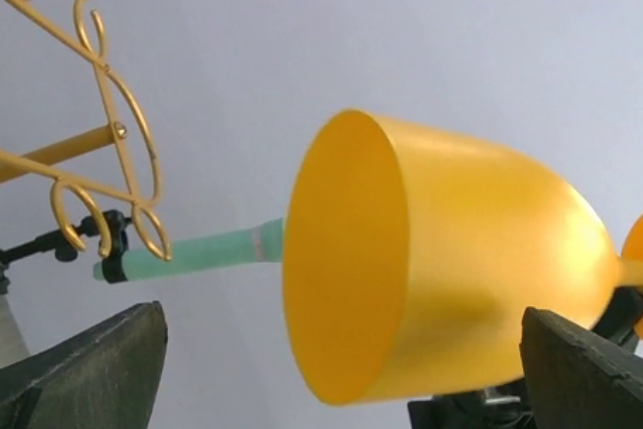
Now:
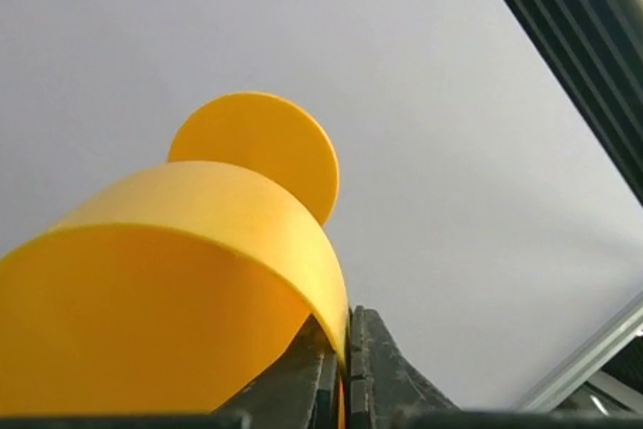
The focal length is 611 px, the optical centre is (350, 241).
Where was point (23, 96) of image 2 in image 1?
[230, 61]
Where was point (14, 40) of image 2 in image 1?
[241, 8]
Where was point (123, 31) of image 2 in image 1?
[338, 29]
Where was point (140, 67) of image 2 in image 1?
[342, 66]
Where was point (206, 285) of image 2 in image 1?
hidden
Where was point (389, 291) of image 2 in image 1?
hidden
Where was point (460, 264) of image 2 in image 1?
hidden
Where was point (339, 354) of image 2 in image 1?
on the gripper
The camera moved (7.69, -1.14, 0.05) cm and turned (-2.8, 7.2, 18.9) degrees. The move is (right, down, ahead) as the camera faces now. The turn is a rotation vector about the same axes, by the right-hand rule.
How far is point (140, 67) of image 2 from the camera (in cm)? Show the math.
In image 1: (342, 66)
Lens distortion: small
With the camera's turn undone = (342, 66) rotated by (2.8, -7.2, -18.9) degrees = (202, 56)
Disparity in x = 202 - 140 = 62 px
Pixels from centre = 202 - 350 = -148 px
Depth = (focal length * move right - pixels from centre * move ahead) / disparity = (611 * 7.69 - (-148) * 0.05) / 62 = (4698.59 - (-7.4)) / 62 = 4705.99 / 62 = 75.9 cm
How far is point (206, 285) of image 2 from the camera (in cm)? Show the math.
In image 1: hidden, so can't triangulate
Estimated depth ≈ 16.6 cm
